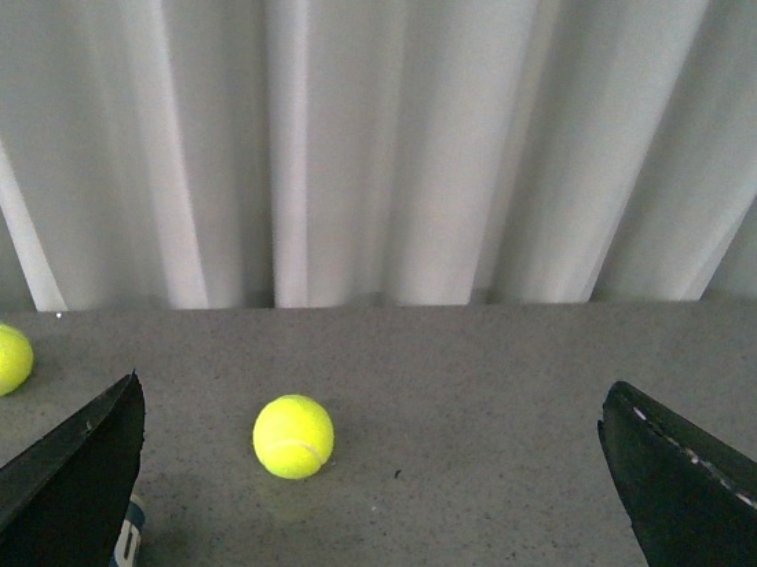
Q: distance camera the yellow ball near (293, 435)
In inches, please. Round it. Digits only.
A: 17
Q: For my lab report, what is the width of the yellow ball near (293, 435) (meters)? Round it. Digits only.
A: 0.06
